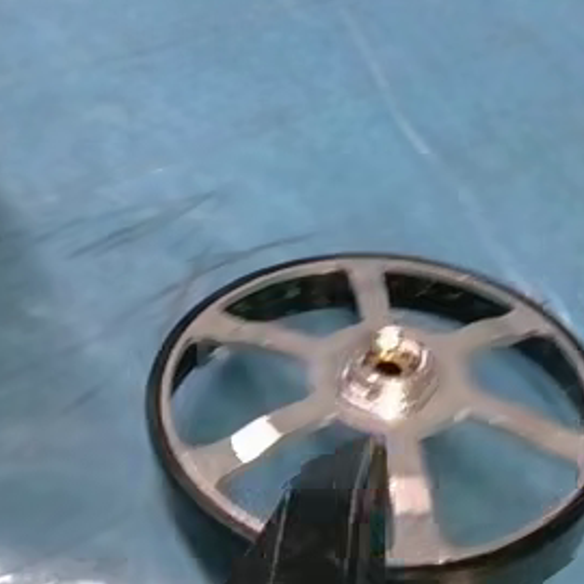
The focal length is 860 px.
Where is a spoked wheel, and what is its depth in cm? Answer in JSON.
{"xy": [388, 373], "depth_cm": 15.0}
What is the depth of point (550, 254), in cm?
21.1
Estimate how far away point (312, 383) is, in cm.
14.8
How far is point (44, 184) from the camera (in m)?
0.193
